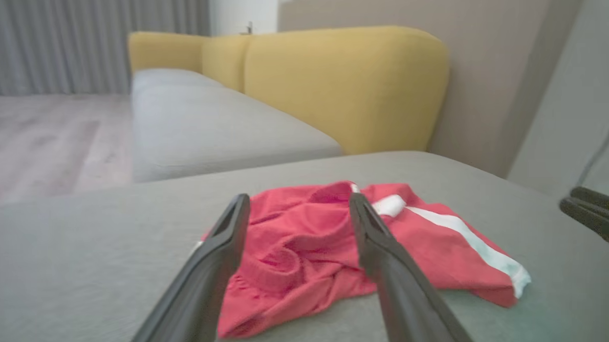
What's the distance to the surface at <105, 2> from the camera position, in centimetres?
259.6 cm
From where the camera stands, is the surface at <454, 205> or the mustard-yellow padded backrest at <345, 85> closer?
The surface at <454, 205>
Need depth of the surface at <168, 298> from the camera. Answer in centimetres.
5.8 cm
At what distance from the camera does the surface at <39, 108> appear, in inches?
79.5 in
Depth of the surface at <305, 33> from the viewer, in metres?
1.048 m
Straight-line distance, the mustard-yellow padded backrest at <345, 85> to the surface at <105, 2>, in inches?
128.8 in
